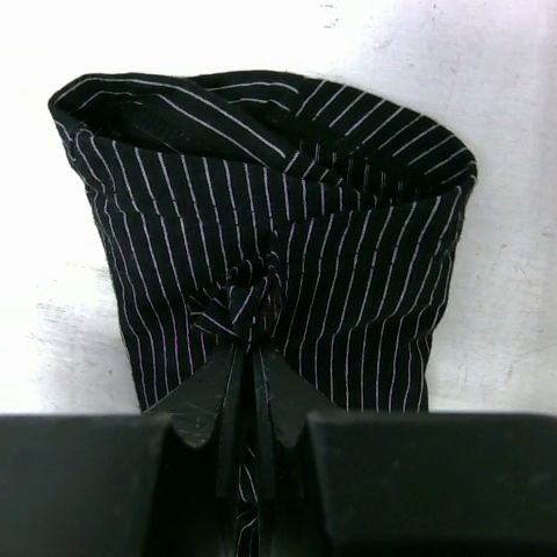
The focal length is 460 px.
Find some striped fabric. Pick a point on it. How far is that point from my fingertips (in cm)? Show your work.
Where the fingertips would meet: at (240, 334), depth ≈ 14.9 cm
Striped fabric: at (283, 209), depth ≈ 13.5 cm
Ahead = object depth - fingertip depth = 13.5 - 14.9 = -1.4 cm
Right of the fingertips ≈ 1.3 cm
Down from the fingertips ≈ -3.9 cm
Straight-line distance = sqrt(ahead^2 + right^2 + down^2) = sqrt((-1.4)^2 + 1.3^2 + (-3.9)^2) = 4.3 cm
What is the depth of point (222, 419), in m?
0.08
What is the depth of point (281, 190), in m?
0.13
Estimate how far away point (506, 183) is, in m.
0.13
